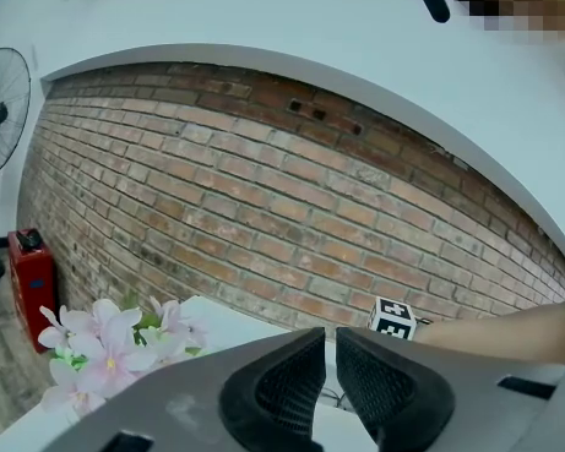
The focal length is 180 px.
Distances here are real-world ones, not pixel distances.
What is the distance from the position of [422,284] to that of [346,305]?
0.813 ft

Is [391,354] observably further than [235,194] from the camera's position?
No

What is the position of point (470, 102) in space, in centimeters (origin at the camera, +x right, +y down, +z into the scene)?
(47.4, -35.4, 28.5)

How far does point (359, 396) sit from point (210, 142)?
0.628 metres

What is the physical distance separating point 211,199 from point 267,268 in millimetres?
254

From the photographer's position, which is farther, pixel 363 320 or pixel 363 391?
pixel 363 320

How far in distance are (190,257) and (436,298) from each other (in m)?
0.778

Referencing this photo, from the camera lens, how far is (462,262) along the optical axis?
413 millimetres

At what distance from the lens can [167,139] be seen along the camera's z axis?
1.826 feet

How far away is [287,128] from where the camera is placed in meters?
0.498

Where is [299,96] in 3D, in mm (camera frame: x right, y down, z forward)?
(35, -386, 491)

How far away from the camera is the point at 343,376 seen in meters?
0.088

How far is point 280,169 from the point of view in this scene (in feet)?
1.648

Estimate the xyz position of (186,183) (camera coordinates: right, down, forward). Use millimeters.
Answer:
(-290, -129, 546)

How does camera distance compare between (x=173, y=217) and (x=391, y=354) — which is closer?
(x=391, y=354)

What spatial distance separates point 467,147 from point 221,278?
2.575 ft

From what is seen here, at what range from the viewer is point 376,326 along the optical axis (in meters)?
0.230

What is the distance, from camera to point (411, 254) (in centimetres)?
44.6

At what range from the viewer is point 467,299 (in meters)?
0.406

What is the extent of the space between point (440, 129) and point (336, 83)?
29.3cm

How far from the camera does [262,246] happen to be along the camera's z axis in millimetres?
510
